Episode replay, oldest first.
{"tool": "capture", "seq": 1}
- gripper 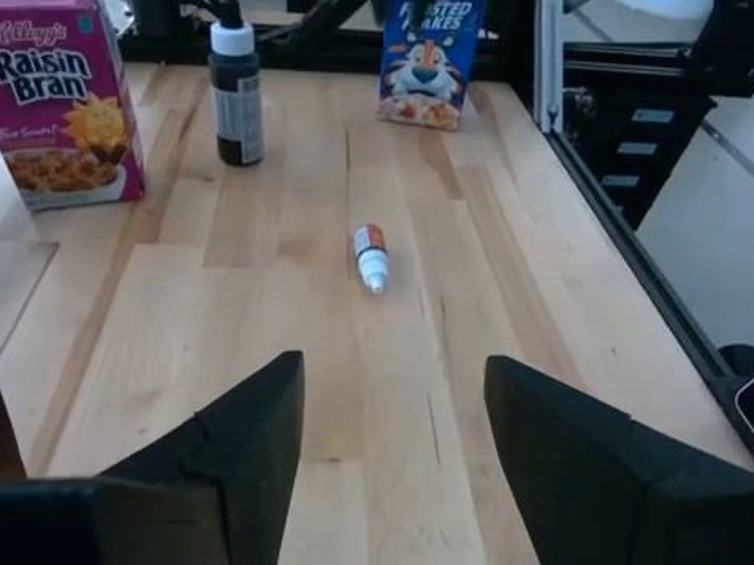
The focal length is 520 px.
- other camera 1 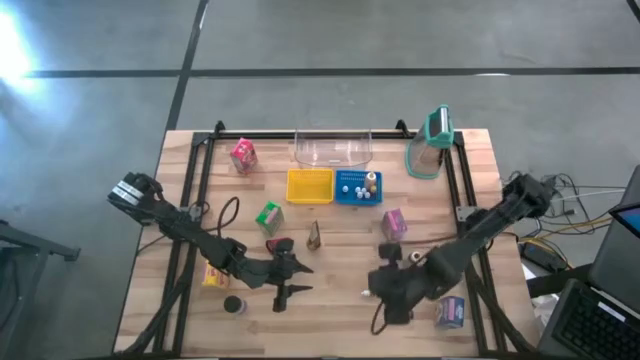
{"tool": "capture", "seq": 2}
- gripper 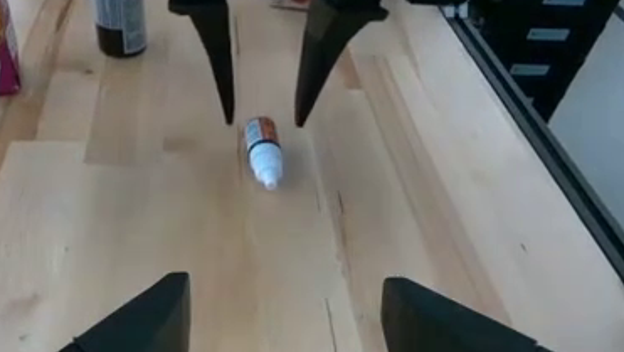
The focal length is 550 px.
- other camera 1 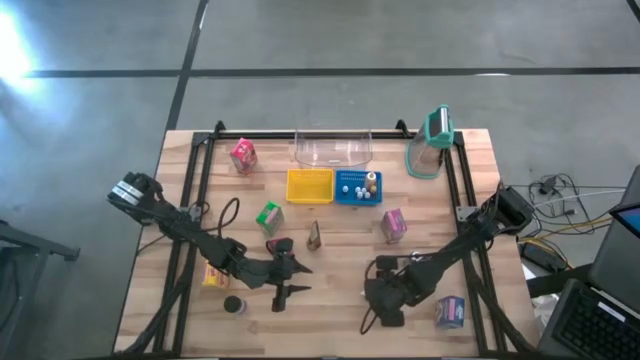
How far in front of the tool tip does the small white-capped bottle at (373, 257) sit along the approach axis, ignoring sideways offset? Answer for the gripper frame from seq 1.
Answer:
About 190 mm along the axis.
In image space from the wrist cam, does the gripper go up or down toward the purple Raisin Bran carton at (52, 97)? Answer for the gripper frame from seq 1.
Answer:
Looks like up.
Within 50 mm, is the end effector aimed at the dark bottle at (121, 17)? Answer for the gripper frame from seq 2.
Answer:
No.
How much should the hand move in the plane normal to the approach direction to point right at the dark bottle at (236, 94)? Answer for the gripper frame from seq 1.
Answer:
Correction is 88 mm left and 59 mm up.
